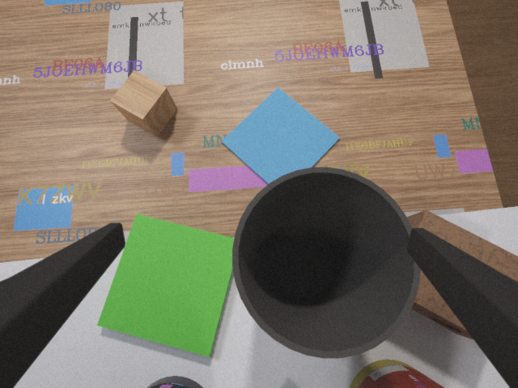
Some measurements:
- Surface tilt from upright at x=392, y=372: 0°
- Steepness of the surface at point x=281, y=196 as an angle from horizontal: 83°
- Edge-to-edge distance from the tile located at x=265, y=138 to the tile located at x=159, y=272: 5.3 cm
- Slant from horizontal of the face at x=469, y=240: 0°
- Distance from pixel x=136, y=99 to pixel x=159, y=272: 14.5 cm
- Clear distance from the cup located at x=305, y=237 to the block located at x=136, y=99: 13.7 cm
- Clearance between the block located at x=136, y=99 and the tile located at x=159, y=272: 7.6 cm
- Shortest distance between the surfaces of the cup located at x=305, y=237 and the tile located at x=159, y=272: 1.9 cm
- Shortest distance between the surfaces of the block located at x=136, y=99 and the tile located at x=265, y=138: 5.5 cm
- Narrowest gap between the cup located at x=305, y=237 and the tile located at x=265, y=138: 2.5 cm
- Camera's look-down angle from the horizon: 76°
